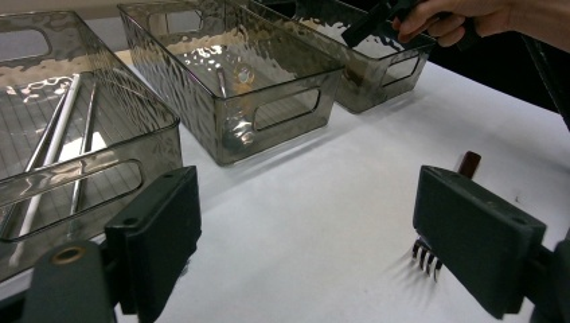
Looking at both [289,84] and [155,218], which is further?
[289,84]

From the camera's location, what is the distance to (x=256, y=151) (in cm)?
29.6

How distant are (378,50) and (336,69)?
230 mm

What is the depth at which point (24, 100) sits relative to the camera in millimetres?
318

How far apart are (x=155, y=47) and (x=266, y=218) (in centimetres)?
21.6

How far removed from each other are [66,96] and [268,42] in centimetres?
25.2

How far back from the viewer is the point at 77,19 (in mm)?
320

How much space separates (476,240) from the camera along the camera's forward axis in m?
0.074

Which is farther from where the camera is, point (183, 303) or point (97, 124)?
point (97, 124)

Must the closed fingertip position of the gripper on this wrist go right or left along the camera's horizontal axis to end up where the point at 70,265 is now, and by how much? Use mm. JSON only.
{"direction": "left", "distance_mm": 51}

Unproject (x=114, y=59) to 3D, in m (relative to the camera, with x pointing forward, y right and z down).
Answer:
(0.266, -0.156, -0.094)

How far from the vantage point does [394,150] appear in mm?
337

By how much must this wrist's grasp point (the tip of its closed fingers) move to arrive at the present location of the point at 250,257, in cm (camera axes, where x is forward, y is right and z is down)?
(10.4, -3.5, 6.4)

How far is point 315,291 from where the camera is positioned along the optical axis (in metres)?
0.204

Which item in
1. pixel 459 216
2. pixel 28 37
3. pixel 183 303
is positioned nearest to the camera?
pixel 459 216

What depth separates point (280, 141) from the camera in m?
0.314

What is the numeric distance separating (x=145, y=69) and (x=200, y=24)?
134mm

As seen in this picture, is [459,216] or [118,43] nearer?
[459,216]

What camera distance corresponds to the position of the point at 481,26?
32.4cm

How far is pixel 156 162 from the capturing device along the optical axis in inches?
8.19

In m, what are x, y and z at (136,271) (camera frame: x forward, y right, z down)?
(0.063, -0.032, 0.024)

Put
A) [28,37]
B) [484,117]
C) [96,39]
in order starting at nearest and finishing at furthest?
[96,39] < [28,37] < [484,117]

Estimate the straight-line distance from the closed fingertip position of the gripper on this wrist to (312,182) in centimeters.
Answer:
17.1

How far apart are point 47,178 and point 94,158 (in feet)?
0.081

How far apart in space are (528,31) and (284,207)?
31.1cm

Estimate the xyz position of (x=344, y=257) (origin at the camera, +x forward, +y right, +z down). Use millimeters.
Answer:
(227, 47, 74)

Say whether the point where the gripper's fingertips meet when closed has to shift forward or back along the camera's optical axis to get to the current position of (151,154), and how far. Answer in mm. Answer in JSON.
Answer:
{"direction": "forward", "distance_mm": 86}
